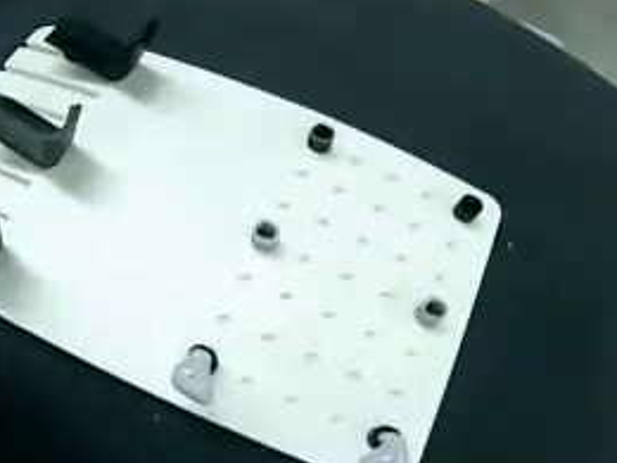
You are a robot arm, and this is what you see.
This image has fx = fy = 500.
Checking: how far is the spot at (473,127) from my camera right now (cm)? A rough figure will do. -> Depth: 29 cm.
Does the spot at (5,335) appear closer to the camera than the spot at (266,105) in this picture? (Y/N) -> Y
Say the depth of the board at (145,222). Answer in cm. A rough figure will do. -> Roughly 22 cm.
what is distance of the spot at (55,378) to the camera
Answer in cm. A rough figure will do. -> 19 cm, roughly.
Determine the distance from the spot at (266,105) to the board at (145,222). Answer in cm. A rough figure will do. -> Roughly 9 cm.
